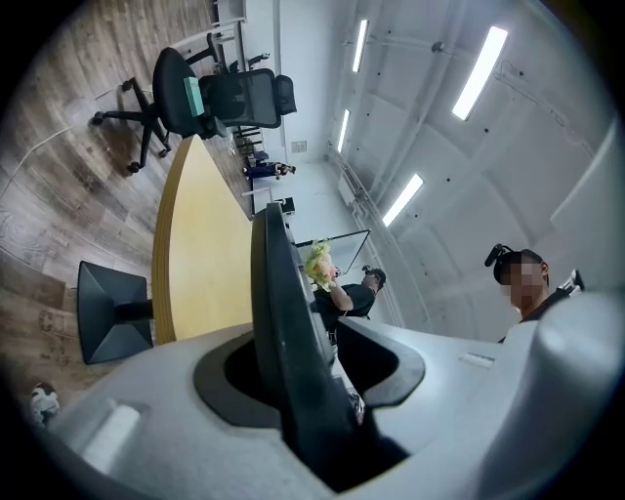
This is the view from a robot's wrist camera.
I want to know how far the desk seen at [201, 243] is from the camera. 22.5 cm
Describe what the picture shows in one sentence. A sideways fisheye view of a bright indoor workspace shows a black office chair, a light wooden tabletop, several people and long ceiling lights, with grey and black gripper parts in the foreground.
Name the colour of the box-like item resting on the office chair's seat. Teal green
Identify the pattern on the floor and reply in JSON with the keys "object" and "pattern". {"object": "floor", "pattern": "wood-grain planks"}
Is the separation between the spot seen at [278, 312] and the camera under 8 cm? yes
